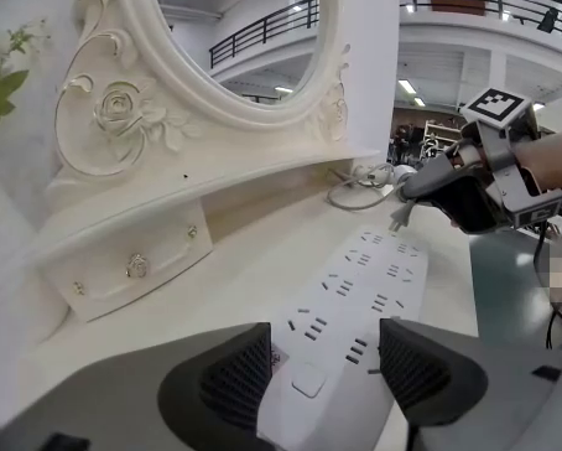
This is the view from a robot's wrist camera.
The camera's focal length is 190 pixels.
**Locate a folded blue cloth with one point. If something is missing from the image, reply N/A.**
N/A

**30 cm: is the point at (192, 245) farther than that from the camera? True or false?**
false

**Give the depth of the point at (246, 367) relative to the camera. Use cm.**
Somewhere near 6.9 cm.

